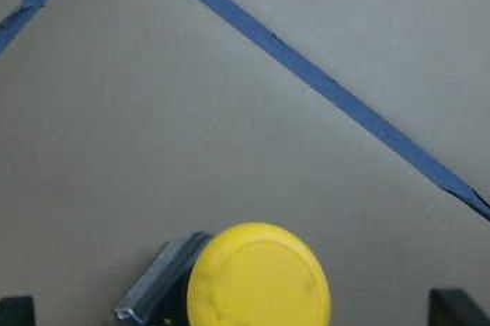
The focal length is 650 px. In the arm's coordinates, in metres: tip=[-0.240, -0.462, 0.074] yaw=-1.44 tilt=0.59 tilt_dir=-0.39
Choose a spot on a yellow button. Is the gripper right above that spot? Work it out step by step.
Yellow button: pixel (257, 287)
Spot straight below the gripper: (226, 308)
Error right in the picture ≈ 0.007 m
Error up in the picture ≈ 0.005 m
Picture right, in the arm's axes = (cos(yaw), sin(yaw)) = (cos(-1.44), sin(-1.44)) = (0.130, -0.991)
Picture up, in the arm's axes = (-sin(yaw), cos(yaw)) = (0.991, 0.130)
Move = error right * picture right + error up * picture up = 0.007 * (0.130, -0.991) + 0.005 * (0.991, 0.130) = (0.006, -0.006) m
Target = tip + move = (-0.240, -0.462) + (0.006, -0.006) = (-0.234, -0.468) m
Distance to move = sqrt(0.006^2 + (-0.006)^2) = 0.008 m
Lined up (within 0.02 m)? 0.008 < 0.02, so yes
